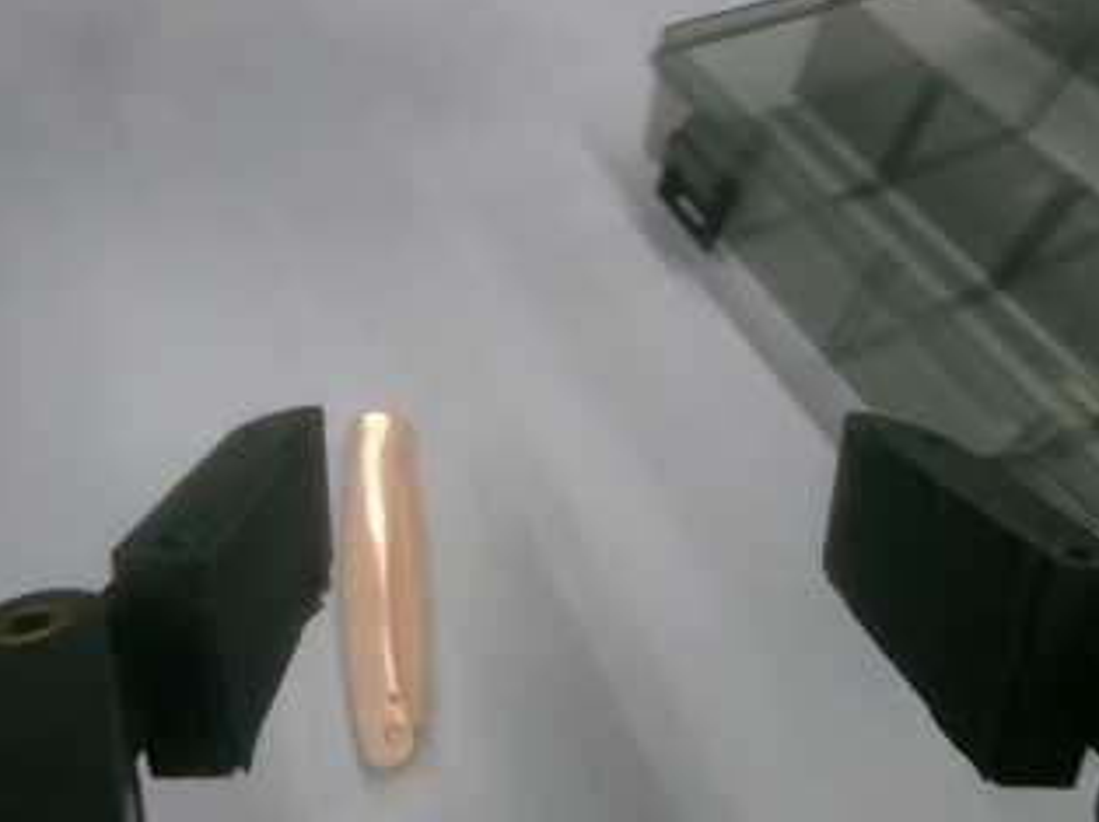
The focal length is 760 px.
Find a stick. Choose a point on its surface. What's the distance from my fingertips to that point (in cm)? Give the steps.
Where the fingertips would meet: at (569, 446), depth ~ 11.2 cm
Stick: at (383, 589), depth ~ 16.8 cm
Forward = object depth - fingertip depth = 16.8 - 11.2 = 5.6 cm
Right of the fingertips ~ -3.7 cm
Down from the fingertips ~ 3.5 cm
Straight-line distance = sqrt(forward**2 + right**2 + down**2) = sqrt(5.6**2 + (-3.7)**2 + 3.5**2) = 7.6 cm
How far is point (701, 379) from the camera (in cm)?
20.3
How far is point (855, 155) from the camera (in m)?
0.247
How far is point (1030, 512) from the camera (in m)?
0.072
